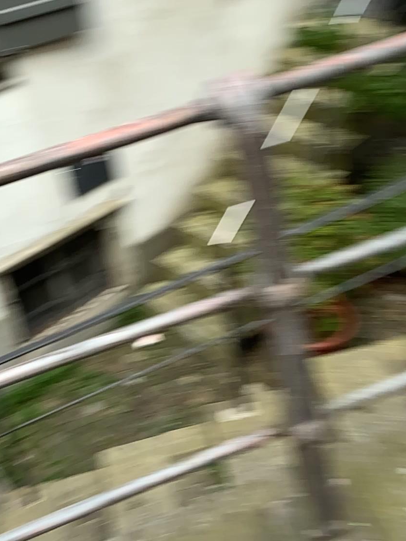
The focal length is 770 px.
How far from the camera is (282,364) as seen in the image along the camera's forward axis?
1289 millimetres

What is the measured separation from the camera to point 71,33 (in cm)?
465

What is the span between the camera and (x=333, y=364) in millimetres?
3701

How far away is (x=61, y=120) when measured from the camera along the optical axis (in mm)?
4827

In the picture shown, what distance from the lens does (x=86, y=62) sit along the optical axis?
482 centimetres

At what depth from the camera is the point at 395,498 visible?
5.26 ft

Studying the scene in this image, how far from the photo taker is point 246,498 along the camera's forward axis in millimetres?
1683
